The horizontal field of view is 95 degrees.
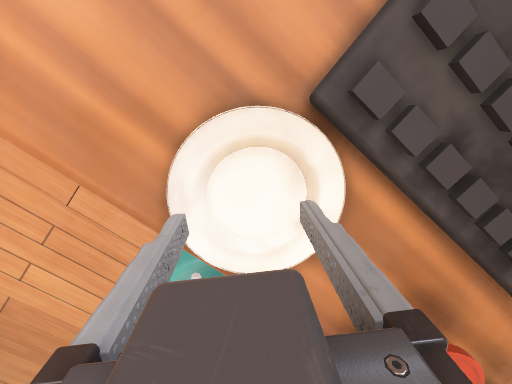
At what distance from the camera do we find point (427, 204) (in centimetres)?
18.9

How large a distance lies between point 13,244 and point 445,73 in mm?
1503

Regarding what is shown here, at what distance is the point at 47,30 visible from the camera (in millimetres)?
150

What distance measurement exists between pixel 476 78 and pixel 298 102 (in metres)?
0.11

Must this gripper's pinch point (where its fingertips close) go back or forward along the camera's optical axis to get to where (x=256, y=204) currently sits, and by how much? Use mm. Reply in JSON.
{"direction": "forward", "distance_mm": 26}

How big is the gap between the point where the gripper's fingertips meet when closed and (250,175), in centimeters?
3.6

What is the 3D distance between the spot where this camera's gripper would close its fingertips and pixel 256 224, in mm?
35

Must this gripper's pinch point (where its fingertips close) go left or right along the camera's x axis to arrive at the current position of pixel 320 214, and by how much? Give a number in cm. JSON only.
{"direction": "right", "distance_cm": 4.8}

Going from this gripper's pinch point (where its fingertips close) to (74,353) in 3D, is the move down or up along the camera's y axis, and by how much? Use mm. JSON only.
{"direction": "down", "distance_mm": 28}

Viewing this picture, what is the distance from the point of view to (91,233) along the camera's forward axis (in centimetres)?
102.4

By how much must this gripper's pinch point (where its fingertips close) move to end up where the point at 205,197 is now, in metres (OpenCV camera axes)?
(-0.032, -0.014, 0.020)

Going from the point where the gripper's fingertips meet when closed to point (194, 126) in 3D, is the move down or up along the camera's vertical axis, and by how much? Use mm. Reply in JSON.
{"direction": "up", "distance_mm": 68}

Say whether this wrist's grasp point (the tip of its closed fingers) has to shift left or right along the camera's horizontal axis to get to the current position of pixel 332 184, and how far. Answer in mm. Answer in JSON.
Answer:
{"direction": "right", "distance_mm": 69}

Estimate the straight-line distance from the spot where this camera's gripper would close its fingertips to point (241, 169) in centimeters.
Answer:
3.9

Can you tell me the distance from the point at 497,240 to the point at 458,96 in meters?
0.13

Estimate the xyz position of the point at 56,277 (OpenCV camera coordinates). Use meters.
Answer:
(-0.933, 0.400, 1.089)

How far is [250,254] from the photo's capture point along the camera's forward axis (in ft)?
0.66

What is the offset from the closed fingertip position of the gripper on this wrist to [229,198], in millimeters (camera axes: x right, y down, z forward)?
(-13, -13, 23)

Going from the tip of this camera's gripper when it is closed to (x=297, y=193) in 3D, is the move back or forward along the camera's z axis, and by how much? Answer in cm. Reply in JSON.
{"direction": "forward", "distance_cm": 2.5}

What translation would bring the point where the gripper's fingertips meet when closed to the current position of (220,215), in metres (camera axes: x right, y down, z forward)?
(-0.021, 0.001, 0.028)
